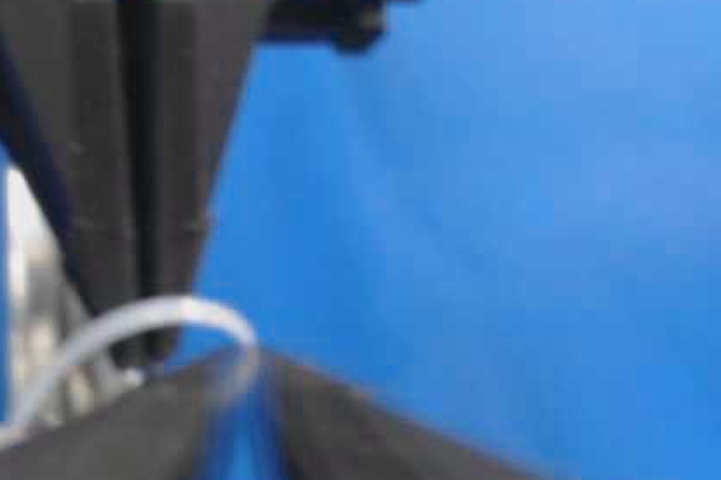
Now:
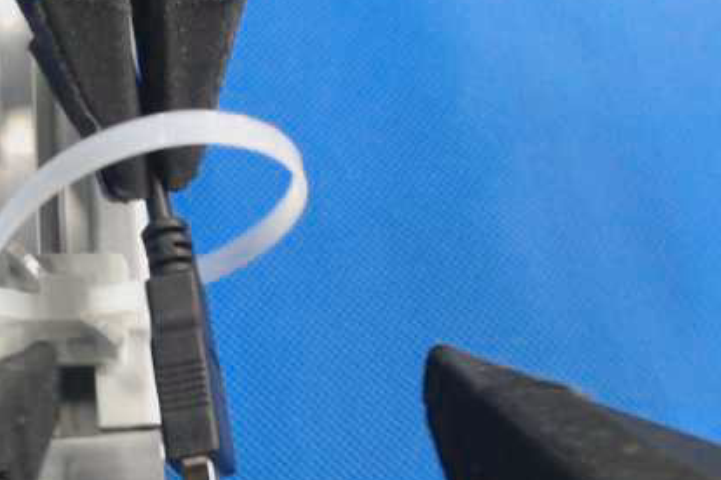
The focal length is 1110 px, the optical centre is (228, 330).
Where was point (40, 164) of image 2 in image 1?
[62, 345]
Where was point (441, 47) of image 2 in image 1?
[360, 266]
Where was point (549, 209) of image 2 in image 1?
[447, 383]
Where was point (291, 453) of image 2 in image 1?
out of view
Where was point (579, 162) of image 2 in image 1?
[469, 348]
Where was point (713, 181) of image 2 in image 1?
[573, 360]
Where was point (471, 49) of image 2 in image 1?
[383, 266]
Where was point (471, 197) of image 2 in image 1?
[386, 375]
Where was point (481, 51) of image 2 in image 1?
[391, 268]
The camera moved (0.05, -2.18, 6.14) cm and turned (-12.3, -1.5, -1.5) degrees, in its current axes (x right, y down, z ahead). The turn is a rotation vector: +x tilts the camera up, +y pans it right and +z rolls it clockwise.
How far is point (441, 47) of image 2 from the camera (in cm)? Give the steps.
Same point in image 1: (360, 266)
Lens distortion: small
Without the rotation = (360, 266) rotated by (12.3, 1.5, 1.5) degrees = (400, 24)
Disparity in x = 400 − 441 = -41 px
Pixels from centre = 400 − 228 = 172 px
Depth = (focal length × move right − pixels from centre × move ahead) ÷ disparity = (1110 × 0.05 − 172 × 6.14) ÷ (-41) = (55.5 − 1056.08) ÷ (-41) = -1000.58 ÷ (-41) = 24.4 cm
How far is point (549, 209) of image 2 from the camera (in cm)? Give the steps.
Same point in image 1: (447, 383)
Lens distortion: small
Without the rotation = (447, 383) rotated by (12.3, 1.5, 1.5) degrees = (482, 149)
Disparity in x = 482 − 549 = -67 px
Pixels from centre = 482 − 228 = 254 px
Depth = (focal length × move right − pixels from centre × move ahead) ÷ disparity = (1110 × 0.05 − 254 × 6.14) ÷ (-67) = (55.5 − 1559.56) ÷ (-67) = -1504.06 ÷ (-67) = 22.4 cm
